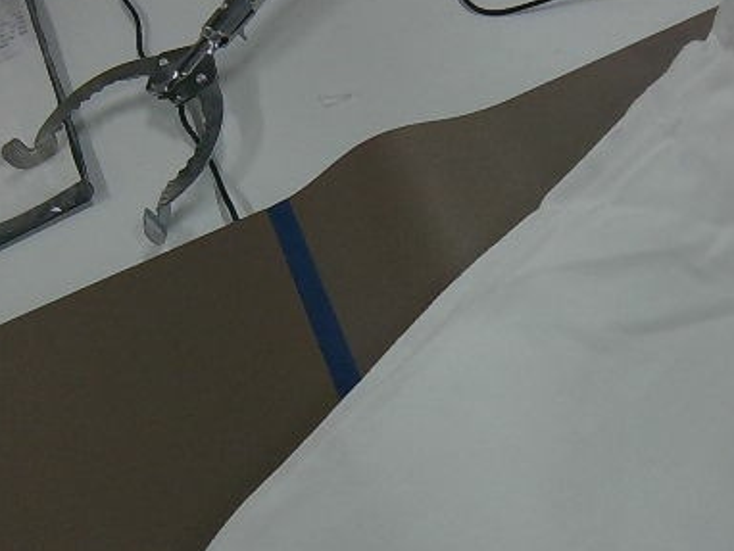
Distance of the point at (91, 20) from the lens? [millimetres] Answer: ~682mm
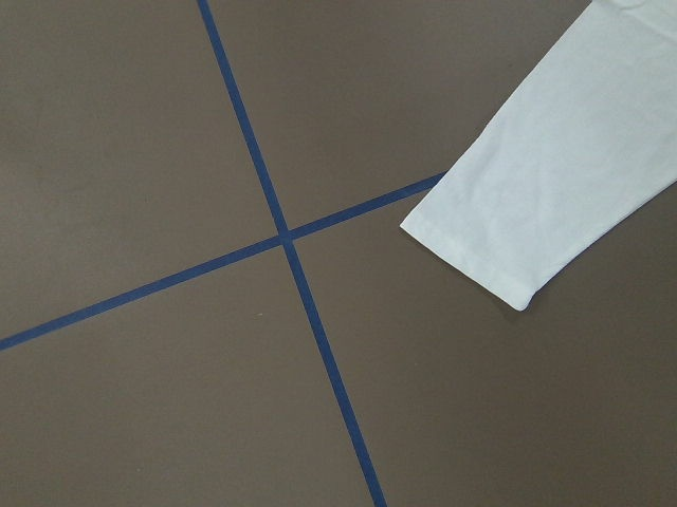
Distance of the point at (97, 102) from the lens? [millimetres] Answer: ~496mm
